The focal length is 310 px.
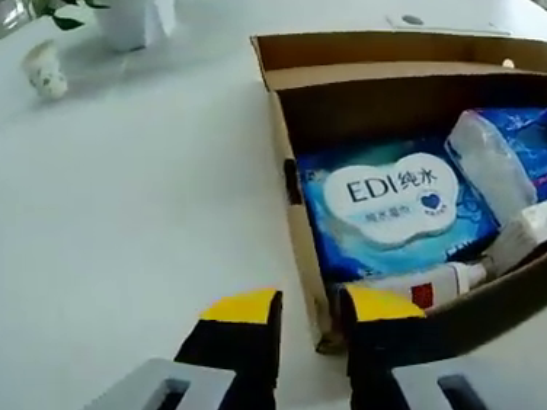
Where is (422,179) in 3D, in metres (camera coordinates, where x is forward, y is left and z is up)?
(0.218, -0.115, 0.017)

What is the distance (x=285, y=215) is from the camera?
24.7 cm

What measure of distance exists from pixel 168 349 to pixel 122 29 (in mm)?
459

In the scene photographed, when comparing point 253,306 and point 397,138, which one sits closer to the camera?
point 253,306

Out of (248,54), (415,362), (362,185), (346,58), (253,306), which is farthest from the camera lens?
(248,54)

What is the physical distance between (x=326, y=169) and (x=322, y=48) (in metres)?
0.171

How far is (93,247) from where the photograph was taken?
0.791 ft

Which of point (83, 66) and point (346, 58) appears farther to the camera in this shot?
point (83, 66)

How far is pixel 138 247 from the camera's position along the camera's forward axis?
24.0cm

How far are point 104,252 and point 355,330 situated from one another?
233 millimetres

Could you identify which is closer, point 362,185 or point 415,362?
point 415,362

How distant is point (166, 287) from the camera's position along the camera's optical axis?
220 mm

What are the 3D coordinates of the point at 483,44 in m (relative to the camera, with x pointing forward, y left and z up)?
(0.289, -0.273, 0.202)

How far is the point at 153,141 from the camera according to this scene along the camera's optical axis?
1.007 feet

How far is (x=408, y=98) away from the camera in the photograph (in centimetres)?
20.7

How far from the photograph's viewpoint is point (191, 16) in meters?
0.494

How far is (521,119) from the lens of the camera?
0.593 ft

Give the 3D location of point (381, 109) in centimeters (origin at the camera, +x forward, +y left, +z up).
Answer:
(21.4, -8.2, 7.1)

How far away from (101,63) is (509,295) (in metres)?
0.625

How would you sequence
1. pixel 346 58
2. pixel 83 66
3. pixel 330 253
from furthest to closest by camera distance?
1. pixel 83 66
2. pixel 346 58
3. pixel 330 253

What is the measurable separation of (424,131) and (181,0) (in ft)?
2.027

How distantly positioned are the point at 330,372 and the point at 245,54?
39.0 cm

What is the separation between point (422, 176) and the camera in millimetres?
220
